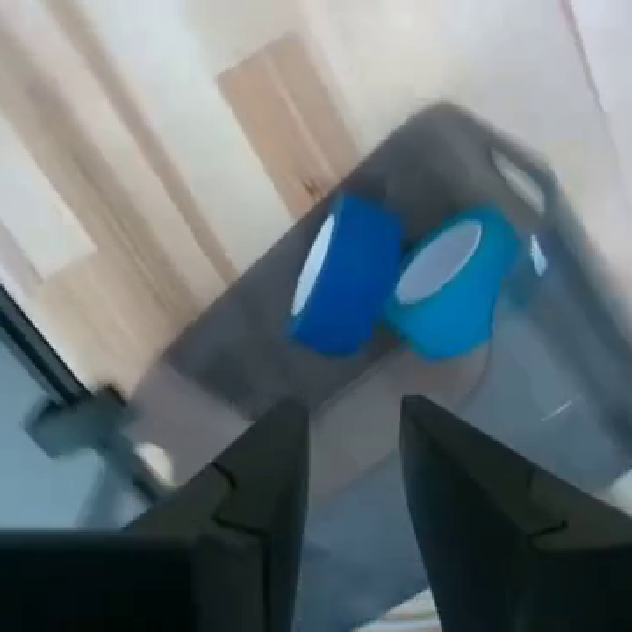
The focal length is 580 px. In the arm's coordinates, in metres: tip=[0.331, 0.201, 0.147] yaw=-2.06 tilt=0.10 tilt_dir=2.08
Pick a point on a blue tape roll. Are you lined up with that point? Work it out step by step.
Blue tape roll: at (350, 269)
Spot straight below the gripper: (349, 236)
Error right in the picture ~ 0.000 m
Error up in the picture ~ -0.011 m
Picture right, in the arm's axes = (cos(yaw), sin(yaw)) = (cos(-2.06), sin(-2.06)) = (-0.470, -0.883)
Picture up, in the arm's axes = (-sin(yaw), cos(yaw)) = (0.883, -0.470)
Move = error right * picture right + error up * picture up = 0.000 * (-0.470, -0.883) + (-0.011) * (0.883, -0.470) = (-0.010, 0.005) m
Goal = tip + move = (0.331, 0.201) + (-0.010, 0.005) = (0.321, 0.206) m
Length of the move = sqrt((-0.010)**2 + 0.005**2) = 0.011 m
Lined up (within 0.02 m)? 0.011 < 0.02, so yes
